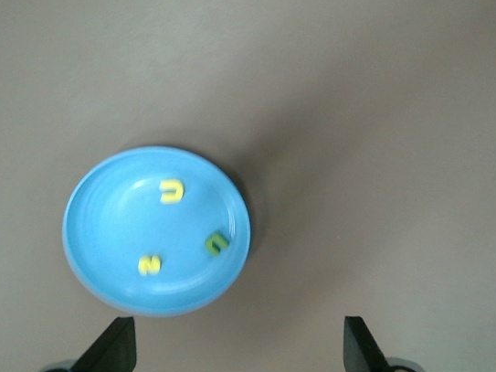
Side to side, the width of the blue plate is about 198 mm.
